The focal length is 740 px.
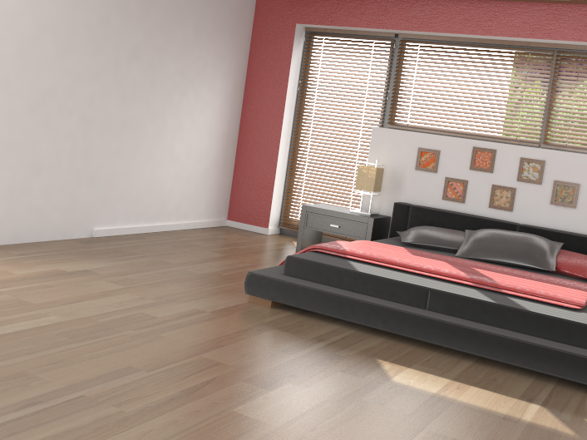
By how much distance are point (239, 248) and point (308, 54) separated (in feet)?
7.26

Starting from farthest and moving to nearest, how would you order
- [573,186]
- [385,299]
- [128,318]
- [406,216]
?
[406,216]
[573,186]
[385,299]
[128,318]

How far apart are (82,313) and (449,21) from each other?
420cm

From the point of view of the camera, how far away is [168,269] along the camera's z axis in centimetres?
515

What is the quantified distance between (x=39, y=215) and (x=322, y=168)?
2.85 meters

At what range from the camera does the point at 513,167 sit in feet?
20.0

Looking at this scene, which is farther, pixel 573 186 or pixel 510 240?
pixel 573 186

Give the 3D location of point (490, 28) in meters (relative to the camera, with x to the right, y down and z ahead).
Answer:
(1.70, -1.64, 6.22)

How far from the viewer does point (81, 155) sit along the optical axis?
5.69 meters

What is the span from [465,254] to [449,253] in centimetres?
16

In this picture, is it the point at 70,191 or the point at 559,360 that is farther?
the point at 70,191

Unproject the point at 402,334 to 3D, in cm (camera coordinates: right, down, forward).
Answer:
(59, 62, 403)

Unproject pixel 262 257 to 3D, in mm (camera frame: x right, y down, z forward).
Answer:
(-255, 305, 6089)

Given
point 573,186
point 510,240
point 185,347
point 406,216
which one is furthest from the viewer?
point 406,216

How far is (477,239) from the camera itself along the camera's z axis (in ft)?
18.0

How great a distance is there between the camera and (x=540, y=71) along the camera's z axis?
6208mm

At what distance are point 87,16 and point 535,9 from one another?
3.61 meters

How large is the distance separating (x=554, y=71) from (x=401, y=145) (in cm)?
144

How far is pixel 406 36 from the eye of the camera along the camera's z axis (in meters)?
6.76

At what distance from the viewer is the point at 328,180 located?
7231 millimetres

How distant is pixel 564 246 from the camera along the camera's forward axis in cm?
575

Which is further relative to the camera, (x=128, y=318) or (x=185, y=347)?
(x=128, y=318)

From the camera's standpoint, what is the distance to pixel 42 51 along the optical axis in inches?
204
